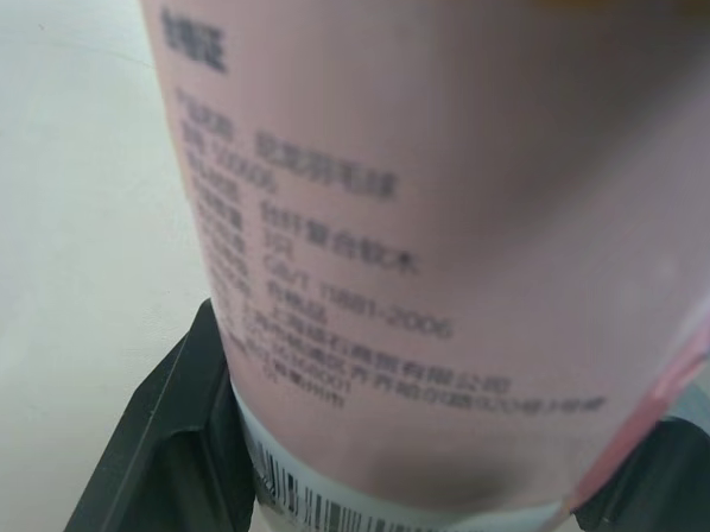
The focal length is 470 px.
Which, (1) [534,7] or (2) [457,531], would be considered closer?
(1) [534,7]

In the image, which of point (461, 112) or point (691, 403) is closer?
point (461, 112)

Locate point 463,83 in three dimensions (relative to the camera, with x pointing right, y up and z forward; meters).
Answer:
(0.009, 0.015, 0.038)

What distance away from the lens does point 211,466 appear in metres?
0.059

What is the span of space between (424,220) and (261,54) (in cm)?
2.1

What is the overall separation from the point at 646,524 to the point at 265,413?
0.054m

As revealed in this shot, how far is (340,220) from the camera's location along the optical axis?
0.151ft

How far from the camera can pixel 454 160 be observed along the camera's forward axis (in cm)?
4.1

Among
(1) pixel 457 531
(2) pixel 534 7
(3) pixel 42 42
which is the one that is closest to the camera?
(2) pixel 534 7

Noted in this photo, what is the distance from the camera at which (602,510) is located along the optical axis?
6.6cm

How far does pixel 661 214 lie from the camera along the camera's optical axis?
4.4 cm

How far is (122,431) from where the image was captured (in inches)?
2.24

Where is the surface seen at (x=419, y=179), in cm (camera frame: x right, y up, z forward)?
(0.6, 0.8, 4.2)

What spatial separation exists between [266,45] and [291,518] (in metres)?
0.059

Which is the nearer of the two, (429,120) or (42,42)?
(429,120)

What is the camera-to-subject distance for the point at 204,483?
0.060 m

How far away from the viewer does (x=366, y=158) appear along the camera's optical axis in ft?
0.139

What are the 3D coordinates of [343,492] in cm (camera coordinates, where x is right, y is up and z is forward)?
(-0.1, -2.7, 5.5)

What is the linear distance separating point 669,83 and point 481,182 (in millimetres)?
17

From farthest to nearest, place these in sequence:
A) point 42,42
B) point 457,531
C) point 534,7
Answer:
point 42,42, point 457,531, point 534,7

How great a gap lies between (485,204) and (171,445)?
0.046 meters

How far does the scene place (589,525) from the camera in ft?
0.226

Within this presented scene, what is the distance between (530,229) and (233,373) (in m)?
0.040
